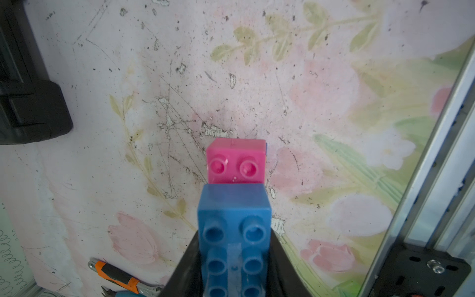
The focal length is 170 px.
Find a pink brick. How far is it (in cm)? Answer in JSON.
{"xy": [235, 156], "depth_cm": 8.8}
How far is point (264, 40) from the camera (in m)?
0.170
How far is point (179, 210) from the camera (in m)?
0.262
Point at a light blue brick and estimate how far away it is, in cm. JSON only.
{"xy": [235, 212], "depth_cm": 7.0}
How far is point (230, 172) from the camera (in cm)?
9.0
